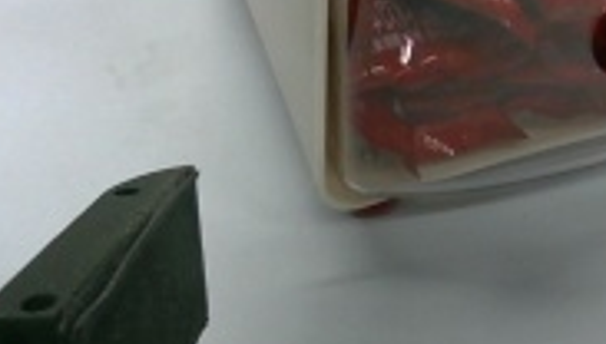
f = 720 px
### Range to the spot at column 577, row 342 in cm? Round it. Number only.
15

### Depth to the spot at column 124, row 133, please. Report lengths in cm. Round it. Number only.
21

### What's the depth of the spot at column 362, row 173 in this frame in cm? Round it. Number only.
15

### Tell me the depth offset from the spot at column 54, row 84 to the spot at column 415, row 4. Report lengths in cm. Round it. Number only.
-9

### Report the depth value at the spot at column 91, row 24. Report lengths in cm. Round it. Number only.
24

